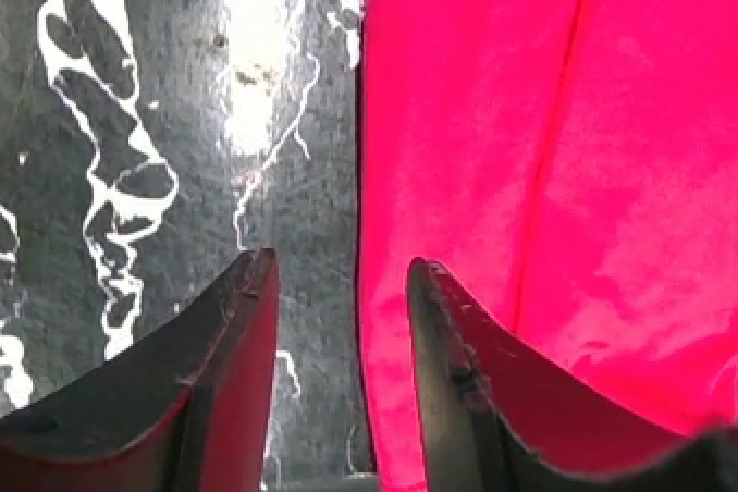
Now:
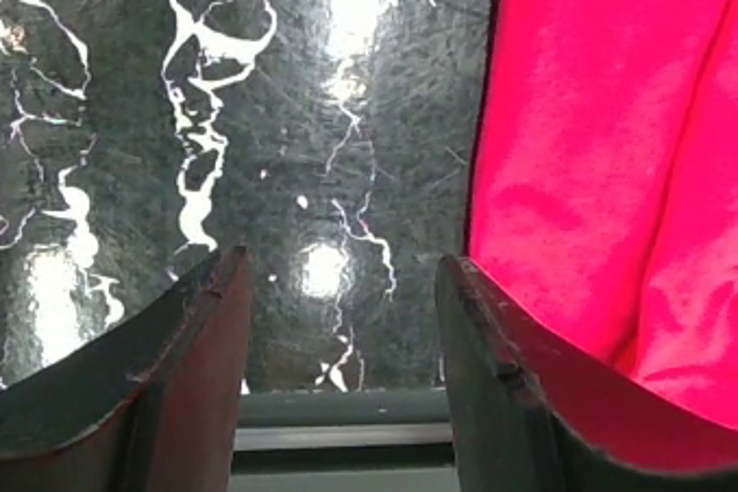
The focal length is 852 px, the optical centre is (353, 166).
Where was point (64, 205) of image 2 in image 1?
[0, 352]
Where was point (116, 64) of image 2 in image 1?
[42, 229]
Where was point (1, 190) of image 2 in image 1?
out of view
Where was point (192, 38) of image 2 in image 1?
[107, 202]
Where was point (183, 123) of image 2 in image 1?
[104, 272]
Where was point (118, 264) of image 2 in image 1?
hidden
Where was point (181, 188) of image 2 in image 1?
[105, 327]
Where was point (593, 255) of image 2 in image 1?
hidden
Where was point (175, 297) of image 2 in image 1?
on the gripper
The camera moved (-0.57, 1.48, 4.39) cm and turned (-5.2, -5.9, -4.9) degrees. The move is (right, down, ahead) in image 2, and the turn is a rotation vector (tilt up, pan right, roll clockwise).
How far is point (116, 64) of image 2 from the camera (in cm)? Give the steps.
Match in image 1: (42, 229)
Lens distortion: small
With the camera's turn undone = (42, 229) rotated by (5.2, 5.9, 4.9) degrees = (138, 129)
Parallax in y = 129 - 64 = 65 px
Pixels from centre = 129 - 166 = -37 px
Depth = (focal length * move down - pixels from centre * move ahead) / parallax = (852 * 1.48 - (-37) * 4.39) / 65 = (1260.96 - (-162.43)) / 65 = 1423.39 / 65 = 21.9 cm
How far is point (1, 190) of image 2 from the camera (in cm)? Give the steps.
Match in image 1: out of view, so can't triangulate
Estimated depth: about 23.2 cm
